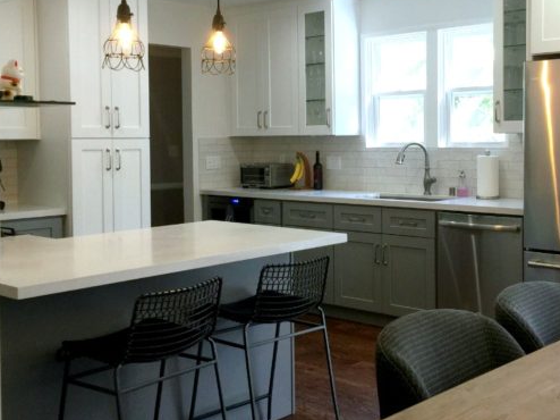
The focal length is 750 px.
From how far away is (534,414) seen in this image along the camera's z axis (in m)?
1.48

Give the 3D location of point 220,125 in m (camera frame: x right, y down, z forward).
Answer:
(-0.53, -0.75, 6.69)

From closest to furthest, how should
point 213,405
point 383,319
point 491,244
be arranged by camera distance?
point 213,405 < point 491,244 < point 383,319

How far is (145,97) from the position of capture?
5.51 m

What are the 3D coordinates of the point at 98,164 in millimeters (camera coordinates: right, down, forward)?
(-1238, -318, 5226)

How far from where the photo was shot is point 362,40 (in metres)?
5.94

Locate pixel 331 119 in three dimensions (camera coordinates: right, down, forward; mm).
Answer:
(402, -703, 5791)

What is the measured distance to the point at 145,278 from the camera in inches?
120

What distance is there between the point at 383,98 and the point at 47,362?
3834 millimetres

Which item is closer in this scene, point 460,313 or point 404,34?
point 460,313

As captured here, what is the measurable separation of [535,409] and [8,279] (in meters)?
1.70

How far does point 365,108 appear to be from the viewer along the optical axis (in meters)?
5.96

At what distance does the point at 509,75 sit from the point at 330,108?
1.53 metres

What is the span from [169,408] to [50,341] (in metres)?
0.66

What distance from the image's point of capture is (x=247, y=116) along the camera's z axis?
257 inches

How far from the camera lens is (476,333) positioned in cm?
202

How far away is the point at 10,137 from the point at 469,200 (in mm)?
3105

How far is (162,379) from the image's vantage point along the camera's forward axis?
2610 millimetres

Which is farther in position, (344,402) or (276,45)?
(276,45)

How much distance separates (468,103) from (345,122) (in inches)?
39.2

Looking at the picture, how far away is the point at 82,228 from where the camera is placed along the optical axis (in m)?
5.15

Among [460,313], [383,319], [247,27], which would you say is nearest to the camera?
[460,313]

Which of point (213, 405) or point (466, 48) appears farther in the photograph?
point (466, 48)
